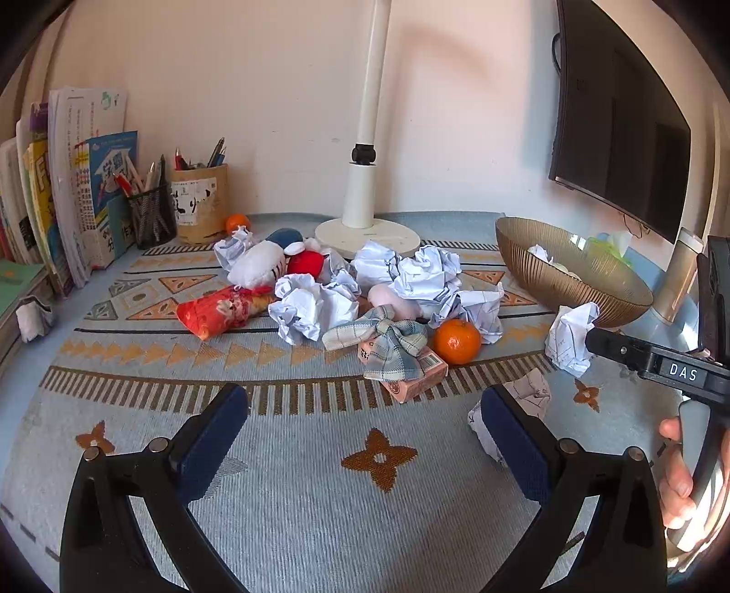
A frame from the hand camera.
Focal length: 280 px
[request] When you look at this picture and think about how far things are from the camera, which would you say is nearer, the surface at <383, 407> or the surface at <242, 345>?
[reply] surface at <383, 407>
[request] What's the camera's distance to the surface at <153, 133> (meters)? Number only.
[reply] 0.324
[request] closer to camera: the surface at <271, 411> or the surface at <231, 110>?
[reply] surface at <271, 411>
